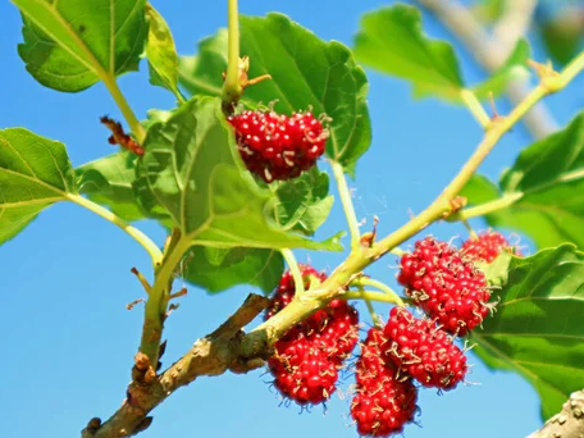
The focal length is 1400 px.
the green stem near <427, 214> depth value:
0.26 m
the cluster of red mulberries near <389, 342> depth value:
0.27 m
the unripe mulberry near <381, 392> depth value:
0.27 m
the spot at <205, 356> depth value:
0.25 m
